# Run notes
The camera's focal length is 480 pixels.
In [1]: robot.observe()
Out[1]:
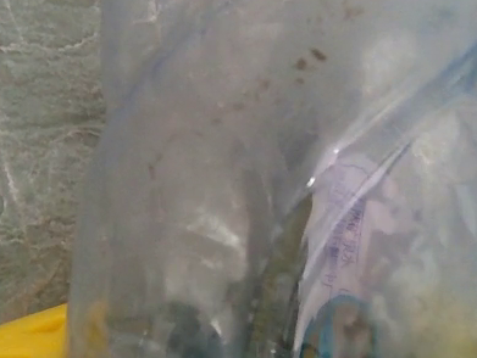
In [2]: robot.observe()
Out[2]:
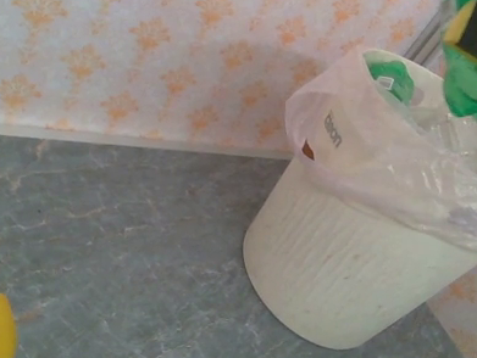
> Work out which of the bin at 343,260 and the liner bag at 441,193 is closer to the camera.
liner bag
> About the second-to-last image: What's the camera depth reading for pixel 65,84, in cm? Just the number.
9.1
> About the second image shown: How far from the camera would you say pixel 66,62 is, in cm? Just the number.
60.6
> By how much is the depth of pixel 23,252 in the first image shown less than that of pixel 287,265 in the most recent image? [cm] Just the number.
47.7
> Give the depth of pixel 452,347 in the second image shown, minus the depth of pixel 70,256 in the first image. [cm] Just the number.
64.0
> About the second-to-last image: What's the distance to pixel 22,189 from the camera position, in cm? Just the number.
9.2
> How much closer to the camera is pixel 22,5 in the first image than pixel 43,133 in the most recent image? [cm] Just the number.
55.6
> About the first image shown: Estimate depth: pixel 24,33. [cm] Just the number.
8.8
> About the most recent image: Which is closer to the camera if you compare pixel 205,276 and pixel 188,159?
pixel 205,276
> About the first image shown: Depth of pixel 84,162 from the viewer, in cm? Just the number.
9.3
